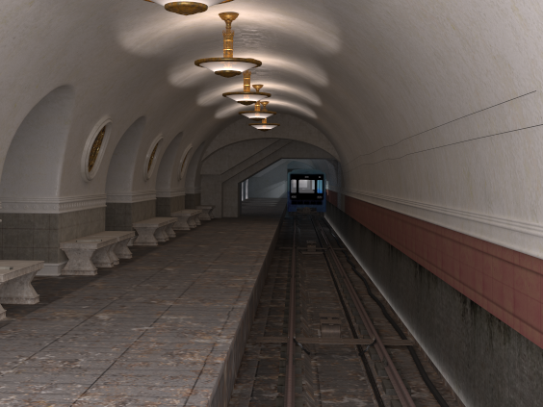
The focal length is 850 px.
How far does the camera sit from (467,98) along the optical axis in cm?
807

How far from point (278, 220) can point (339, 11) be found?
2170 cm

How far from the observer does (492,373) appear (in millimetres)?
8692

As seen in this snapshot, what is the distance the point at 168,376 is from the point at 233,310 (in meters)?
3.42

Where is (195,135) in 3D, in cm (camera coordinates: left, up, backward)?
(239, 216, -2681)

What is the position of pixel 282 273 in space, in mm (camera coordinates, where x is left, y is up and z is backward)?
(-294, -1896, -23422)

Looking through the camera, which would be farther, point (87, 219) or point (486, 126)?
point (87, 219)

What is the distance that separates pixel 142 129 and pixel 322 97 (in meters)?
4.59

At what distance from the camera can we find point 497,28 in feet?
20.2

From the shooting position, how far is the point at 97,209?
1606cm

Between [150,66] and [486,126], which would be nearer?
[486,126]

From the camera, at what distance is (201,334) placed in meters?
8.58

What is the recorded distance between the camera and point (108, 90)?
13.9 m

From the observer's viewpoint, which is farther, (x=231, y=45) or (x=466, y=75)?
(x=231, y=45)

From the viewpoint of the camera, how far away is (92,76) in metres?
12.6

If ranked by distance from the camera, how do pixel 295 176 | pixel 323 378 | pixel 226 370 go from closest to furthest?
pixel 226 370
pixel 323 378
pixel 295 176

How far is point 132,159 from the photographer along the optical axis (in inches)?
758

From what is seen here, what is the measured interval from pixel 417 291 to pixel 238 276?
289 centimetres

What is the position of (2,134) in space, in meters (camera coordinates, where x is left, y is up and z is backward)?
(3.30, 0.85, -10.32)

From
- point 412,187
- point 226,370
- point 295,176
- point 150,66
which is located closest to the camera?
point 226,370

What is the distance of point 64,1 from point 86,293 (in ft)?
13.3

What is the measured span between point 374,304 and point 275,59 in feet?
17.9

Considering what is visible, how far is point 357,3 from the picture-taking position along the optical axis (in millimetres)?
9320
